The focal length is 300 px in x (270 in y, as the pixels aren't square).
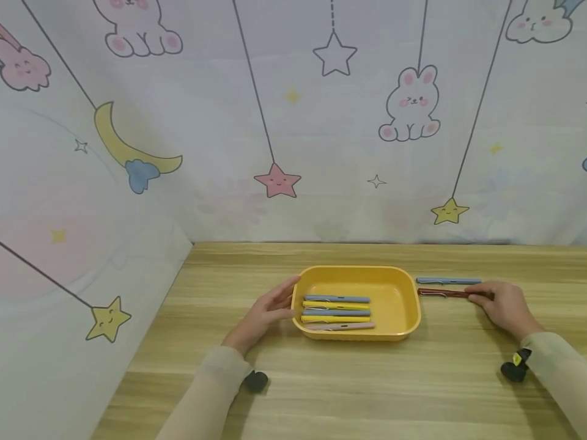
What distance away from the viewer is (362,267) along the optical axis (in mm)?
646

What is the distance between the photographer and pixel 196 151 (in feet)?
2.101

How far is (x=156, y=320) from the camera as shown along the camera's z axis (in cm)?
66.2

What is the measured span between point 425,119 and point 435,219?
28.7 centimetres

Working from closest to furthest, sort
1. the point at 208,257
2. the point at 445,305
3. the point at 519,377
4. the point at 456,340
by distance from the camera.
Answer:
1. the point at 519,377
2. the point at 456,340
3. the point at 445,305
4. the point at 208,257

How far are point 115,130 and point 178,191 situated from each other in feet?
0.573

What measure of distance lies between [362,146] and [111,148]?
47.1cm

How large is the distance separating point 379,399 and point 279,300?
0.260 meters

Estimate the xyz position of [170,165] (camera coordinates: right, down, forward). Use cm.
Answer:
(-25.9, -13.0, 67.0)

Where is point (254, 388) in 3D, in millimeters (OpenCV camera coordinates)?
(-67, 324, 529)

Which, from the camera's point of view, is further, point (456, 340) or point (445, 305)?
point (445, 305)

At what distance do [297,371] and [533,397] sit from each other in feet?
1.311

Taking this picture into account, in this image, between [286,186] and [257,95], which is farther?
[286,186]

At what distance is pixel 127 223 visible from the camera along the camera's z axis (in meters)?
0.622

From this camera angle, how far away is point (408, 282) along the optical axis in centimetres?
58.9

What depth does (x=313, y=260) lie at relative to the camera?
73.6cm

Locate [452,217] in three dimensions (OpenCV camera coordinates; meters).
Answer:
(0.385, -0.007, 0.688)

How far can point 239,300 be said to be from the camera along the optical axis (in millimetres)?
687

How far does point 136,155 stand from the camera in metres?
0.658

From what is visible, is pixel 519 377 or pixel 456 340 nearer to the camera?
pixel 519 377

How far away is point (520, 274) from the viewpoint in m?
0.634

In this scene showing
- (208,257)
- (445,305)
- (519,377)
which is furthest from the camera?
(208,257)

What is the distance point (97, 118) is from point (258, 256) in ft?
1.457
